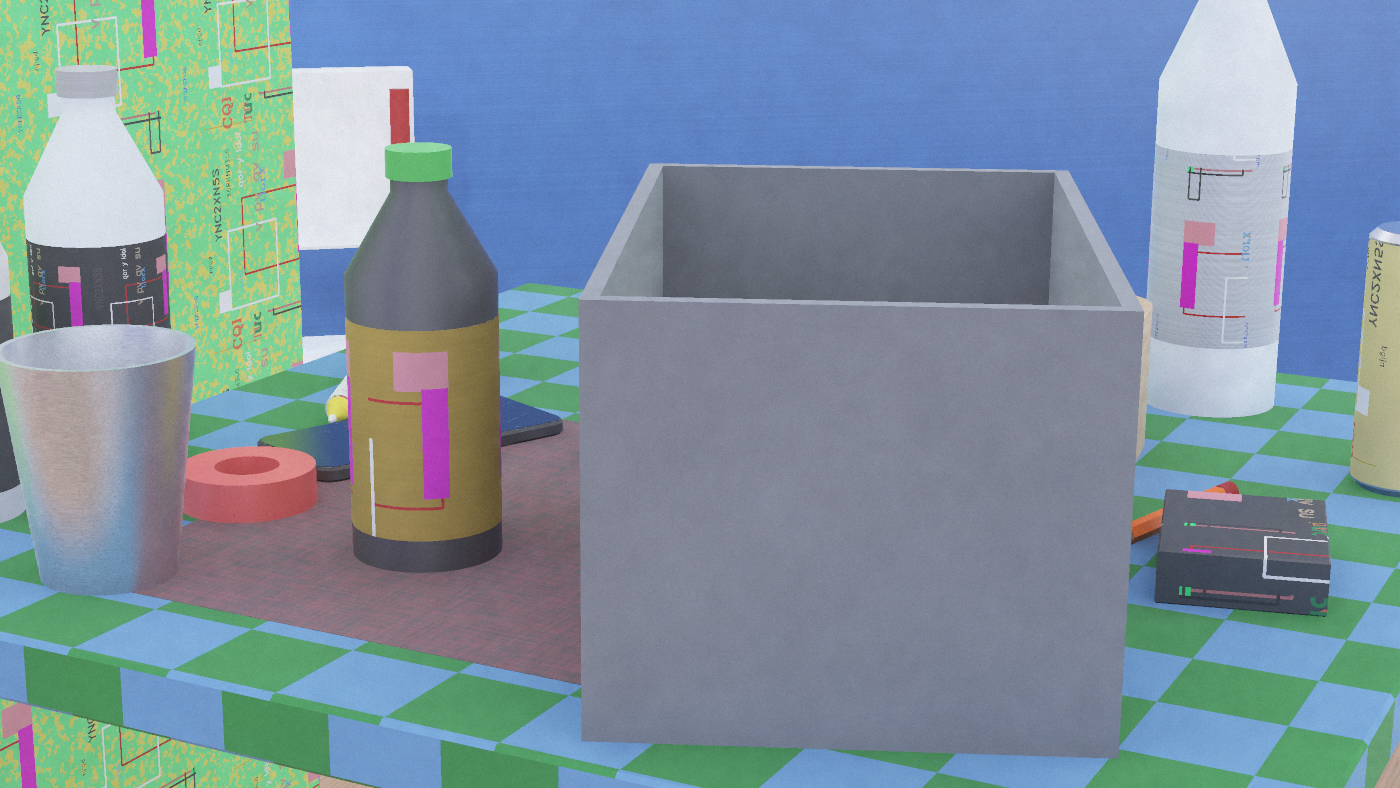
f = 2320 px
the spot at (x=135, y=313) camera distance = 45.6 in
distance camera to the bottle seen at (x=423, y=377) = 40.5 in
depth reading for the cup seen at (x=101, y=451) = 39.2 in
sensor-to-box seen at (x=1243, y=553) distance = 39.8 in
the spot at (x=87, y=288) or the spot at (x=911, y=9) in front = The spot at (x=87, y=288)
range to the spot at (x=191, y=433) = 50.1 in
Distance (the bottle seen at (x=423, y=377), the cup seen at (x=101, y=451)) = 5.6 in
the spot at (x=554, y=149)-the spot at (x=395, y=397) closer to camera = The spot at (x=395, y=397)
